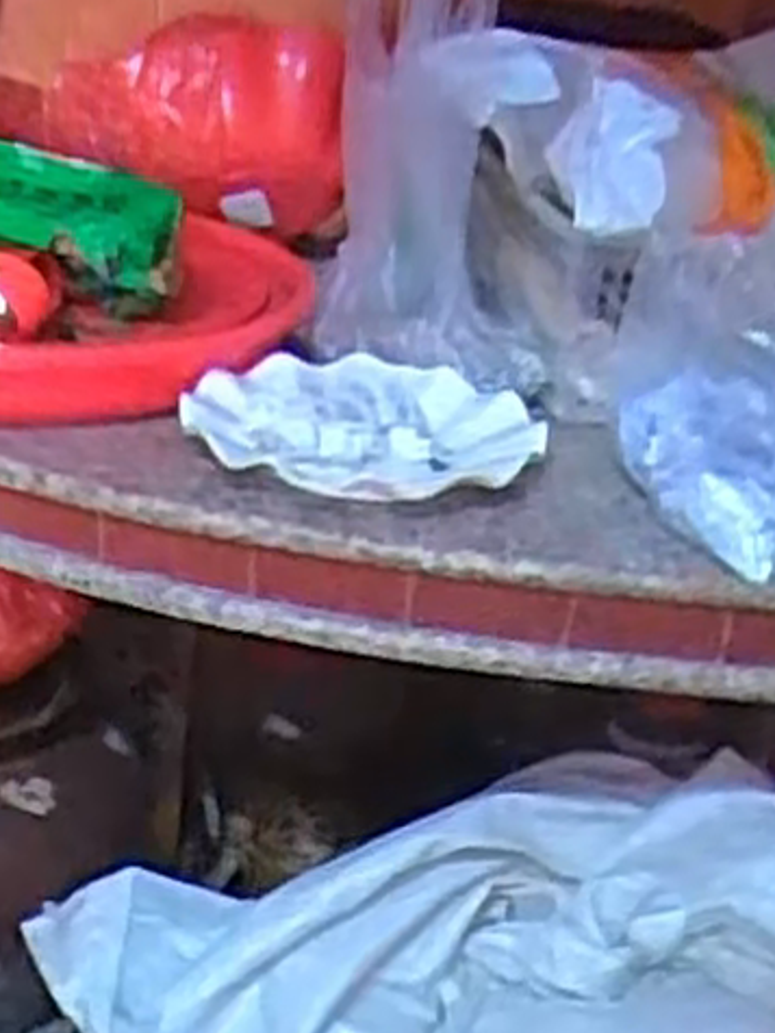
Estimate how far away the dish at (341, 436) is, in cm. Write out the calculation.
Edge pixels: (179, 403), (547, 450)
Physical size: about 19.6 cm
Size in the image = sqrt((547 - 179)^2 + (450 - 403)^2) = 371 px
Focal length: about 1590 px
Depth = focal length * physical size / size in the image = 1590 * 19.6 / 371 = 84.0 cm
